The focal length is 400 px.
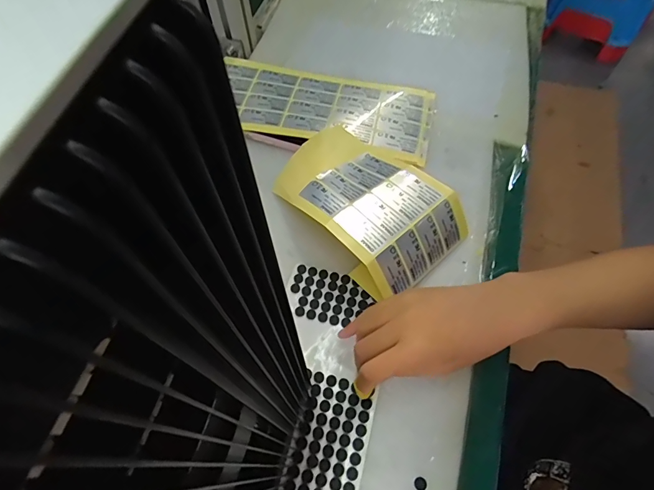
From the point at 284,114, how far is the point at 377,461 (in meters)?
0.391

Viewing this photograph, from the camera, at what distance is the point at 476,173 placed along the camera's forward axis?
47.6cm

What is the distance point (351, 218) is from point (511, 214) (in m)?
0.195

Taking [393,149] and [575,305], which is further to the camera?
[393,149]

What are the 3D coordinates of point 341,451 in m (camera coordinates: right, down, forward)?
(0.012, 0.172, 0.336)

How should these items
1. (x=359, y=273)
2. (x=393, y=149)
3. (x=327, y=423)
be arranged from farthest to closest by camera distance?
(x=393, y=149), (x=359, y=273), (x=327, y=423)

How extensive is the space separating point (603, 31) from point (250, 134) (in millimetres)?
1820

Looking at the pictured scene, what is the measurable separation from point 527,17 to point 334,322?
57.5cm

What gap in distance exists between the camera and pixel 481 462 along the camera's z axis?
13.69 inches

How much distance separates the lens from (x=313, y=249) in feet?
1.403

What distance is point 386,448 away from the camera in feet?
1.106

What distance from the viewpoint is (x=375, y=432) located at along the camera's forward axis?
344mm

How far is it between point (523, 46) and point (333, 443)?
587 mm

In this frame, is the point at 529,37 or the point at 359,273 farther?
the point at 529,37

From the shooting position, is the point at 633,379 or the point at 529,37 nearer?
the point at 529,37

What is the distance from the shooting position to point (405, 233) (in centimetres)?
38.1

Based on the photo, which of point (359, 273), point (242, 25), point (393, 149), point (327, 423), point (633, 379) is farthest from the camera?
point (633, 379)

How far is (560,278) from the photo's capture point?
0.354m

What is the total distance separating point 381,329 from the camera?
0.318m

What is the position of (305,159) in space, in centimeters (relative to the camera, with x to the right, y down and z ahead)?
(-2.4, -9.4, 44.6)

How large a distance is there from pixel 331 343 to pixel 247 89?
0.344 meters

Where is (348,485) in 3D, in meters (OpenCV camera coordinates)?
(0.017, 0.192, 0.322)

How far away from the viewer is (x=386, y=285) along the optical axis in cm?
37.8
